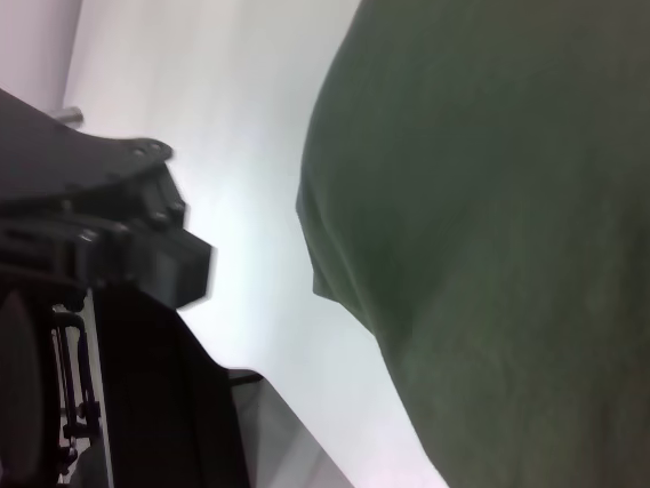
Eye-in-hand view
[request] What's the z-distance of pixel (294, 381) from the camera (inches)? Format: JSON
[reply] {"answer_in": 14.7}
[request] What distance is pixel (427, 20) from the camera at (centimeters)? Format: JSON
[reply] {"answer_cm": 24.7}
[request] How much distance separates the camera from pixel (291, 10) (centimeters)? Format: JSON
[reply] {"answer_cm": 40.7}
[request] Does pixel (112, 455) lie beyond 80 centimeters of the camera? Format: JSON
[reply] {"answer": false}
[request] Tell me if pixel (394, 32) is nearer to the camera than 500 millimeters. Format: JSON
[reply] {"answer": true}
